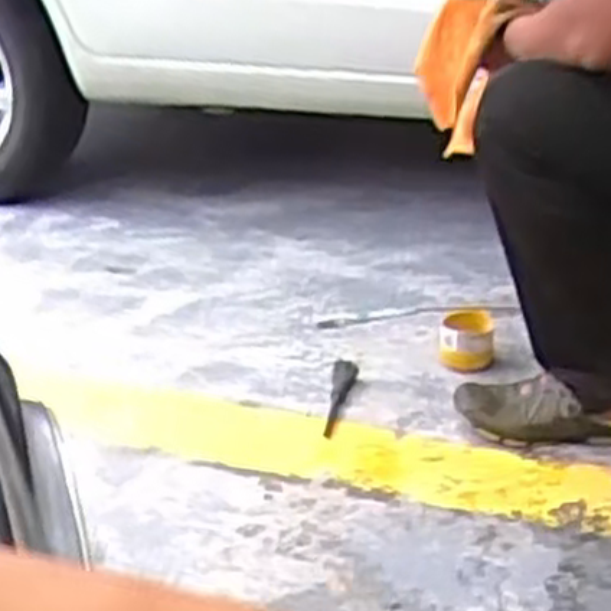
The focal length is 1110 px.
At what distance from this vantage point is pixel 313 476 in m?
1.499

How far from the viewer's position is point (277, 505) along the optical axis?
144.6 centimetres

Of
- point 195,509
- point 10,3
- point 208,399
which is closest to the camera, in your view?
point 195,509

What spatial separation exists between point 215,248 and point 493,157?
97.4 centimetres

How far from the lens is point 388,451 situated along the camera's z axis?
5.079 ft

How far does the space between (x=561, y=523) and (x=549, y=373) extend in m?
0.236

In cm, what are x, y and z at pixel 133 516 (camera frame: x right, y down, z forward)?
(-22.0, 26.9, 141.2)

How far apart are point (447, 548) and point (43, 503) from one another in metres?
0.767

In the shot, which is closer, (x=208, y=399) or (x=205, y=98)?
(x=208, y=399)

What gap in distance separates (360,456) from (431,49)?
59.8 cm

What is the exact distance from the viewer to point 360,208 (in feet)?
7.829

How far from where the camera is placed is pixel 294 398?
1689mm

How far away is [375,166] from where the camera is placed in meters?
2.557

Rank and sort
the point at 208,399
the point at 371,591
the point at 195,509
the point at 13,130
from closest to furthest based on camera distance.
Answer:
the point at 371,591 < the point at 195,509 < the point at 208,399 < the point at 13,130

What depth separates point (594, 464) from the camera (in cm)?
148.2

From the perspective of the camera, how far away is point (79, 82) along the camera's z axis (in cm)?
247.4

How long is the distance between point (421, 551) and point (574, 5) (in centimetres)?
72.1

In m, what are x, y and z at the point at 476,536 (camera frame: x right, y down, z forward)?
(0.211, 0.285, 1.355)

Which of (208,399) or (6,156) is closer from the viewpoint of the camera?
(208,399)

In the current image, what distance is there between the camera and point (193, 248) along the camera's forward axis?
2.252 m

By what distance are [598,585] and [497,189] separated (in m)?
0.493

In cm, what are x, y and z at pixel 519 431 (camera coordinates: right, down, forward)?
(29.4, 17.3, 151.4)

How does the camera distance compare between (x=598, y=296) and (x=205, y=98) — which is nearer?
(x=598, y=296)
